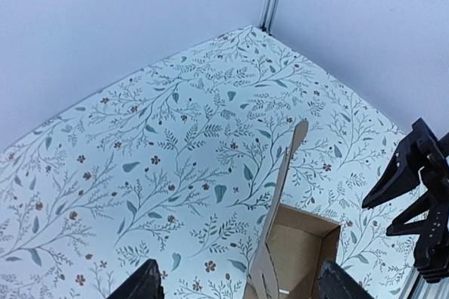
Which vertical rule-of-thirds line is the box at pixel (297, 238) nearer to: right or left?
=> right
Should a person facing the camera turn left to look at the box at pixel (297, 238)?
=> yes
